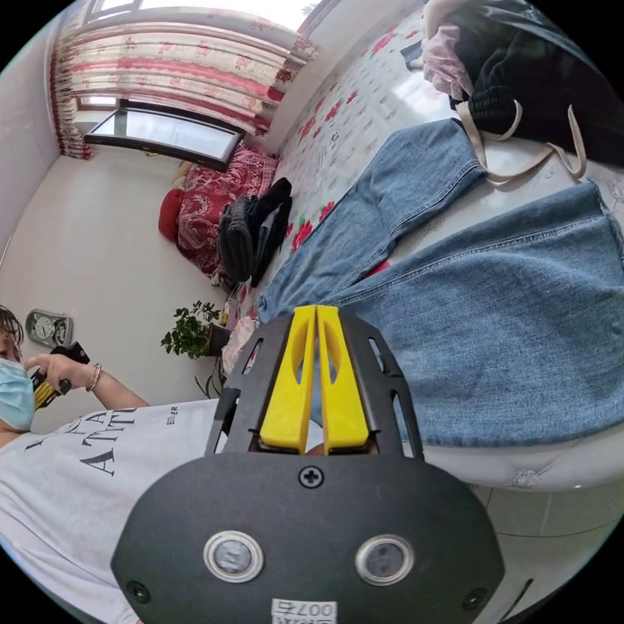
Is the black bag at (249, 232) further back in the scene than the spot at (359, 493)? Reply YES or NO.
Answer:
YES
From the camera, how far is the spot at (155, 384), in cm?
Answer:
143.1 centimeters
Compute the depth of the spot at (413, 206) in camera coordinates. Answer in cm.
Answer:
32.9 centimeters
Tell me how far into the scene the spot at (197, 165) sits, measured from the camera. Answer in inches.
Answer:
58.6 inches
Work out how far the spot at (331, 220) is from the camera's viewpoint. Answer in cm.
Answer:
61.3 centimeters
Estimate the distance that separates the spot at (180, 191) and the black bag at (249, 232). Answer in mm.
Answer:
1225 millimeters
